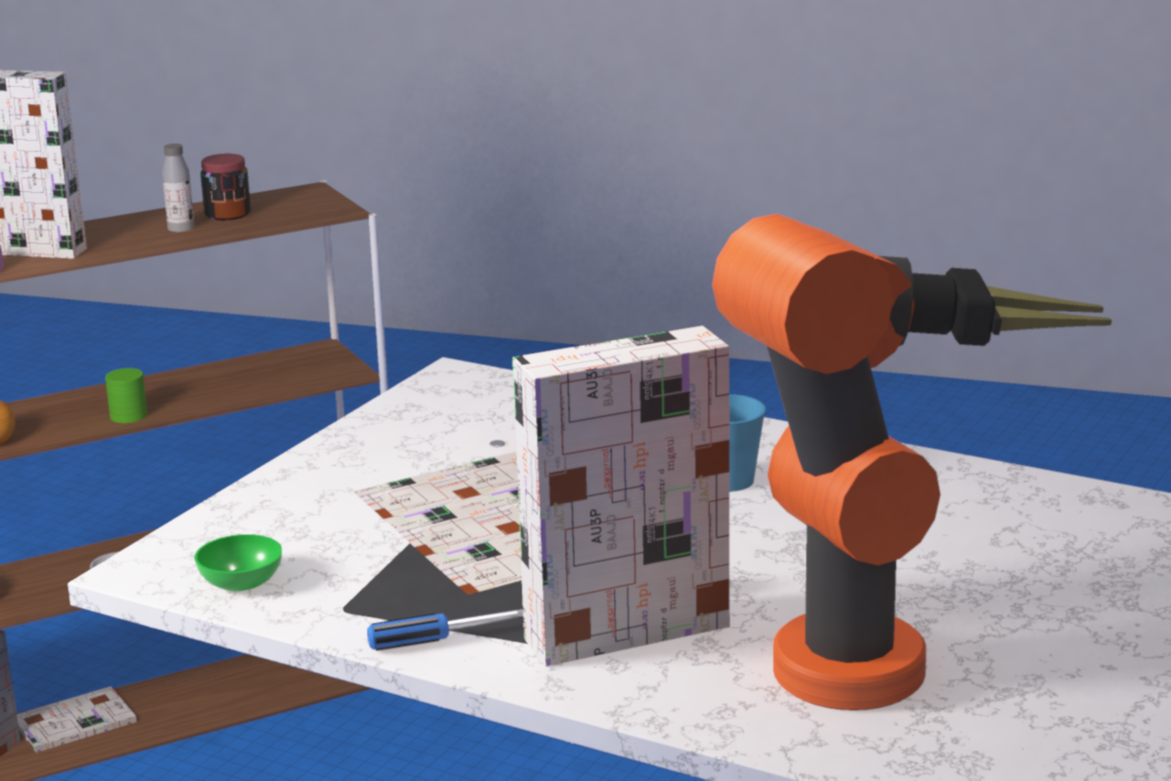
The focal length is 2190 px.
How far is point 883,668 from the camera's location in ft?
6.572

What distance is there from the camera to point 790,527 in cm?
236.3

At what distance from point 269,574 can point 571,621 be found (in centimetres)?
35.2

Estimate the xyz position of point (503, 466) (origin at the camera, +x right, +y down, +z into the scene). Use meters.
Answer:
(-0.094, 0.088, 2.527)

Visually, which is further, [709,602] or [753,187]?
[753,187]

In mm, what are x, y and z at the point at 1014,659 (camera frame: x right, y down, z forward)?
(408, 256, 2083)

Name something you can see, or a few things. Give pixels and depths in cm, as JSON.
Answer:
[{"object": "screwdriver", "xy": [425, 628], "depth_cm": 212.8}, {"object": "bowl", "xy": [239, 561], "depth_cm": 230.1}]

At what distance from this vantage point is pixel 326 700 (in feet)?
12.786

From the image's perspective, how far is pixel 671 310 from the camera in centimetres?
539.7

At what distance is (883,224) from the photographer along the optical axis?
16.889 feet

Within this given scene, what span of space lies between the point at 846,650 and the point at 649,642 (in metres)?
0.211

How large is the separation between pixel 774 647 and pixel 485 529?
1.437 ft

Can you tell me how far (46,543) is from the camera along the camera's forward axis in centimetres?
452.5

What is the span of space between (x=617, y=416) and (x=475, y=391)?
74.2 cm

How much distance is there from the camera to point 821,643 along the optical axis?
2.022 meters

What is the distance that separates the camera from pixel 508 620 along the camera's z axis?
7.083ft

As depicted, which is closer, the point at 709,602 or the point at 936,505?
the point at 936,505

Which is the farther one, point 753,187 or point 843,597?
point 753,187
